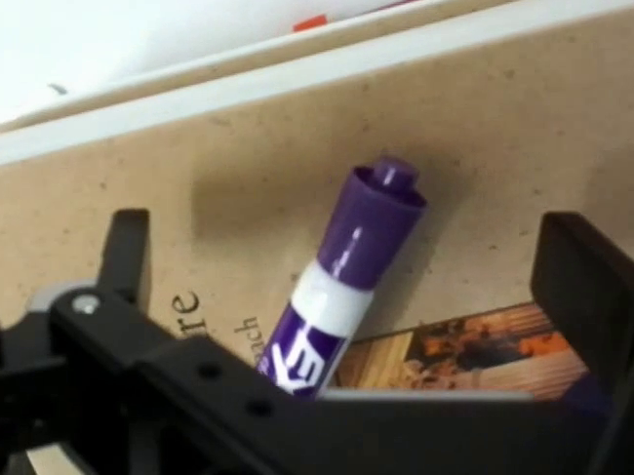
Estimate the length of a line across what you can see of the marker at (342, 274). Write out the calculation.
Actual size: about 1.5 cm
Opposite edges: (314, 259), (372, 291)
Size in pixels = sqrt((372 - 314)^2 + (291 - 259)^2) = 66 px
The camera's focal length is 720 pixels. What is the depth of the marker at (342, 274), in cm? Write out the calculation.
Depth = focal length * actual size / size in pixels = 720 * 1.5 / 66 = 16.4 cm
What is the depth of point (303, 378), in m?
0.17
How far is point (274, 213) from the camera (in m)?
0.17
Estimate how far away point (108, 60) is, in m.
0.26
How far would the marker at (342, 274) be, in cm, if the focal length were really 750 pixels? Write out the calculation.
Depth = focal length * actual size / size in pixels = 750 * 1.5 / 66 = 17.0 cm
